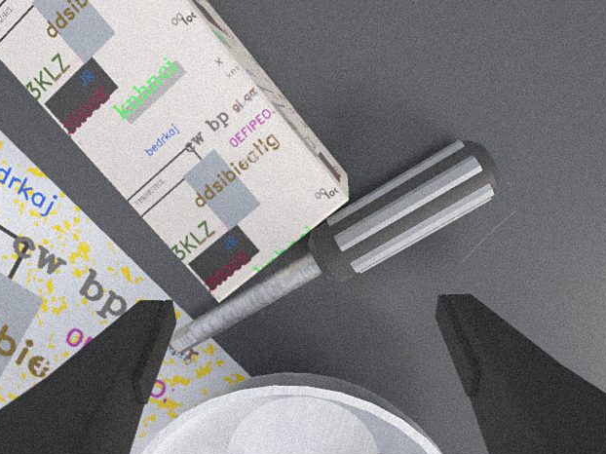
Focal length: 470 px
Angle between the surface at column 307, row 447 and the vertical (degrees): 90
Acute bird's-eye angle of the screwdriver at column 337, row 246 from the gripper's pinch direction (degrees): 31
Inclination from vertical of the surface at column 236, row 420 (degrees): 54
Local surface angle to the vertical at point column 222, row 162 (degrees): 90
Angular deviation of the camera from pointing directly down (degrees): 13
